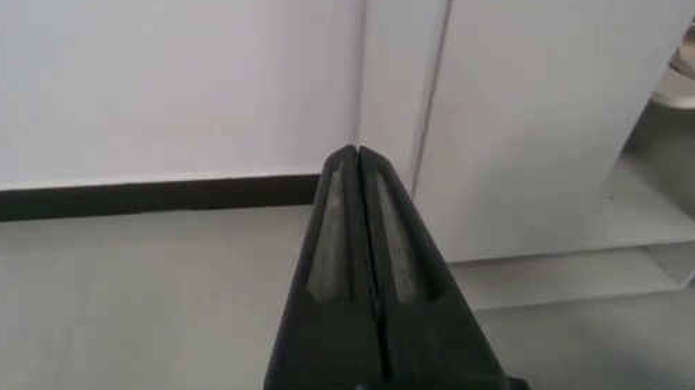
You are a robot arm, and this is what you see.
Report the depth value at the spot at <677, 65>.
20.1 in

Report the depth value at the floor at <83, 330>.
21.2 in

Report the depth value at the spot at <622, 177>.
25.9 in

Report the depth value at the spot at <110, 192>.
26.0 in

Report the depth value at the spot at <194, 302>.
22.9 in

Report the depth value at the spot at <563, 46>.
14.8 in

